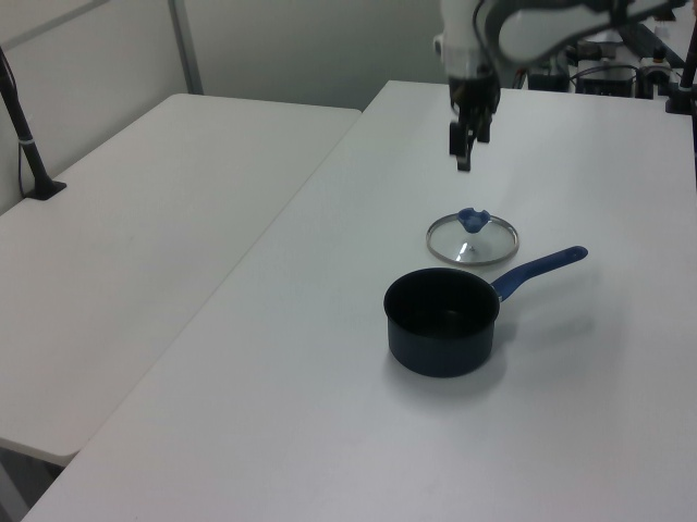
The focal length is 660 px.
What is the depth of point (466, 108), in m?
1.045
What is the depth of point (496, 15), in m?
0.858
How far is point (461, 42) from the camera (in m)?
0.969
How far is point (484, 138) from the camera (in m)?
1.166
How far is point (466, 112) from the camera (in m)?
1.050
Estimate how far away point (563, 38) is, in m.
0.847
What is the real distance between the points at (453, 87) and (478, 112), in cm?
6.9
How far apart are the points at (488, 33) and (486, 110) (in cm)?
21.3
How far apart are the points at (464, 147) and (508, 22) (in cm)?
24.3
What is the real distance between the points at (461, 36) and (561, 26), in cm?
16.9
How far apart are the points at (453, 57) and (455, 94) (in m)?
0.067
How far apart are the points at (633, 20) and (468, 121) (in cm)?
29.3
